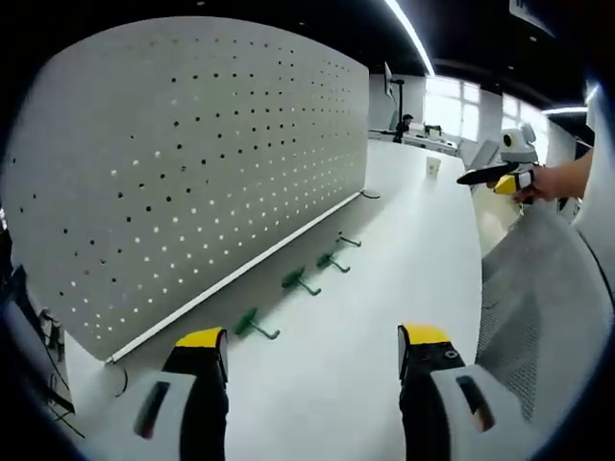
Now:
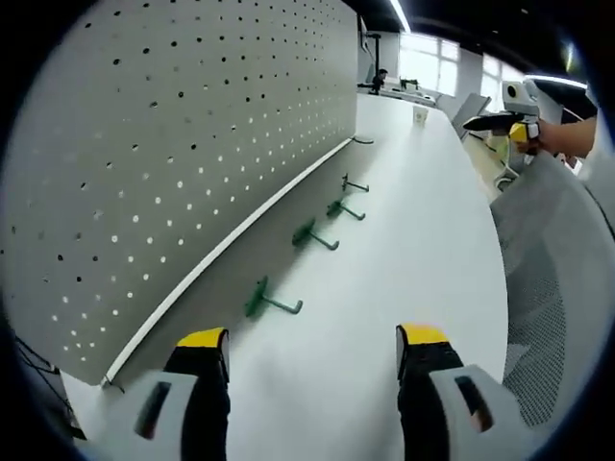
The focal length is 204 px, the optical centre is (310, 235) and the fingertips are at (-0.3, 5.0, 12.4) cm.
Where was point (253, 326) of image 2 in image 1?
[238, 344]
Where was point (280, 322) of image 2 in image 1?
[260, 344]
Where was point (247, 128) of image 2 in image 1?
[256, 188]
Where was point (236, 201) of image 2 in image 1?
[243, 246]
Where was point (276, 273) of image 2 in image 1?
[264, 307]
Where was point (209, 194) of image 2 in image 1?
[221, 238]
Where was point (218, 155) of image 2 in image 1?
[230, 210]
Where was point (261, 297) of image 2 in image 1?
[249, 322]
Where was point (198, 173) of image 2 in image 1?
[213, 222]
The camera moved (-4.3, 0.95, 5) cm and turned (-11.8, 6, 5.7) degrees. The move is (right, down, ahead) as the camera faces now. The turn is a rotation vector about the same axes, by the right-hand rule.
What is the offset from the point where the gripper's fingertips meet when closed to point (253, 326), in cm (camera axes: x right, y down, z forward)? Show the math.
Match in image 1: (238, 344)
Lens distortion: too large to triangulate
Estimated depth ≈ 16.6 cm
Right of the camera ≈ -5.2 cm
Down from the camera ≈ 8.2 cm
Offset = (right, down, depth) - fingertips = (-5.2, 8.2, 16.6) - (-0.3, 5.0, 12.4) = (-4.9, 3.2, 4.2) cm
Between the fingers? no
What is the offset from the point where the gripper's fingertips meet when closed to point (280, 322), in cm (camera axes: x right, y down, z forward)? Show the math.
Match in image 1: (260, 344)
Lens distortion: too large to triangulate
Estimated depth ≈ 16.9 cm
Right of the camera ≈ -2.8 cm
Down from the camera ≈ 7.8 cm
Offset = (right, down, depth) - fingertips = (-2.8, 7.8, 16.9) - (-0.3, 5.0, 12.4) = (-2.5, 2.8, 4.5) cm
Between the fingers? no
